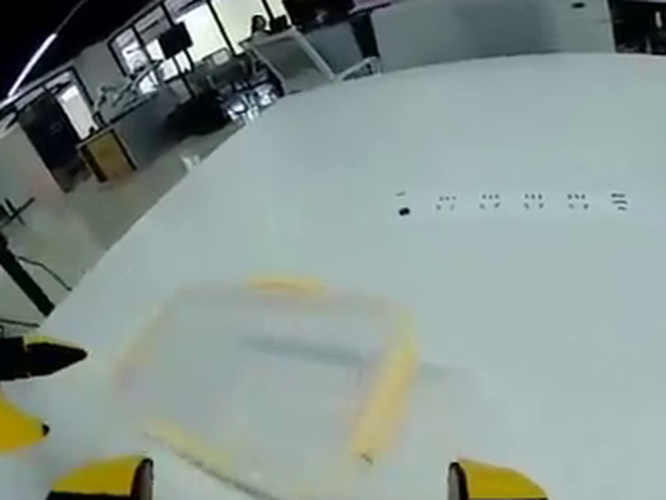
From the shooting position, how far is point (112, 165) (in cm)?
402.0

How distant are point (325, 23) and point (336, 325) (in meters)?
3.77

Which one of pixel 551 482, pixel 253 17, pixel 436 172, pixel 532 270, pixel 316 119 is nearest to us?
pixel 551 482

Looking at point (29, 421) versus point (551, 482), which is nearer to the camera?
point (29, 421)

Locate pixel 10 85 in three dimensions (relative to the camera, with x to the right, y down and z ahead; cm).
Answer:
(-451.9, -248.0, 394.0)

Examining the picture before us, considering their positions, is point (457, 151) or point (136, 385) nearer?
point (136, 385)

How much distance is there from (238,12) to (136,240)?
4.86m

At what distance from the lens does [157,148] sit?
13.715 feet

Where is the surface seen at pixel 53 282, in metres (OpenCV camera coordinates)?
(-2.101, 0.221, 2.467)

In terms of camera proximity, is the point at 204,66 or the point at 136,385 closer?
the point at 136,385

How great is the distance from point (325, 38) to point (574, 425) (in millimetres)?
3601

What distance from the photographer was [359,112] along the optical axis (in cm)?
70.9

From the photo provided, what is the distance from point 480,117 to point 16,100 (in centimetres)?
641.7

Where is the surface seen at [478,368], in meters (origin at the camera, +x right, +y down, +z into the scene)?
(0.091, 0.072, 0.227)

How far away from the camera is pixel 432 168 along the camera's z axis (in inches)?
17.42

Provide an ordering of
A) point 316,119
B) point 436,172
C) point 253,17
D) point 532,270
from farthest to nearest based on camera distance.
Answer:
point 253,17, point 316,119, point 436,172, point 532,270

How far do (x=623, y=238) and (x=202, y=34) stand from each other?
17.916ft

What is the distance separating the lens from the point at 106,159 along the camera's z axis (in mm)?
3998

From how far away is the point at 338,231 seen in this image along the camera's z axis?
0.40 metres

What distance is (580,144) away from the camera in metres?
0.39

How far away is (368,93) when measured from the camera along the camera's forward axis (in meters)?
0.80

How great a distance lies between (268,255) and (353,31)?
3.33 metres

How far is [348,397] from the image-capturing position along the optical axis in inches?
9.55
